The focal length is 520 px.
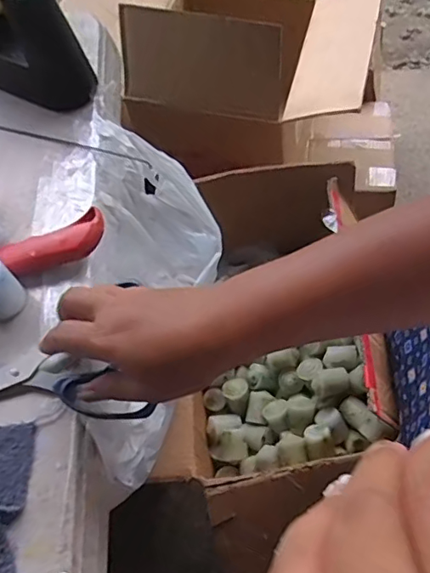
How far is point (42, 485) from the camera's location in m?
0.359

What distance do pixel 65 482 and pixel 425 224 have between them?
0.288m

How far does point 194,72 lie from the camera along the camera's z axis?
0.846m

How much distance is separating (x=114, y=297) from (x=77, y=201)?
16.7cm

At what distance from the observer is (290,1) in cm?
105.5

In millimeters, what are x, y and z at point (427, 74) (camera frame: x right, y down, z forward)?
(699, -672, 1671)

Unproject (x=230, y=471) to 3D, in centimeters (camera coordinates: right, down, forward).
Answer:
(2.7, 26.7, 72.5)

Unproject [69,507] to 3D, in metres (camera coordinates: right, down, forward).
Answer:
(-0.090, 0.146, 0.348)

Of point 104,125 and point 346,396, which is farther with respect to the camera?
point 346,396

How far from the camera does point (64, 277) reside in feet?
1.481

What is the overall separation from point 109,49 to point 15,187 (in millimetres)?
216

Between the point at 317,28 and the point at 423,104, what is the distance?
0.751 m

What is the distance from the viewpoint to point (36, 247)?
448mm

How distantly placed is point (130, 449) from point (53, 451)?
7.6 centimetres

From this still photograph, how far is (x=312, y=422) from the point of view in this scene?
678 millimetres

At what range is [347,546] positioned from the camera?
86 millimetres

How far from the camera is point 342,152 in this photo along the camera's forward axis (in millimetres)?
1102

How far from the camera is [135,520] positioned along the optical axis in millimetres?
1018

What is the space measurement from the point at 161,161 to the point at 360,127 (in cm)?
67.4
